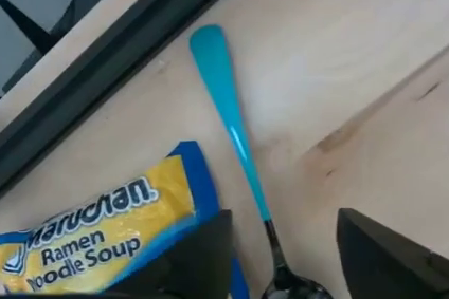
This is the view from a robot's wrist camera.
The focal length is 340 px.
[request] What is the projected distance from the fingertips to the snack bag at x=73, y=256 along the approach direction? A rough figure will do.
[reply] It's 51 millimeters.
[request] L/R offset to the snack bag at x=73, y=256 from the tips? A rough figure will do.
[reply] From here, 105 millimeters to the left.
[request] State the lateral offset of the thin blue utensil handle at x=210, y=51 with respect to the gripper tips. A rough figure will do.
[reply] Roughly 36 millimeters to the left.
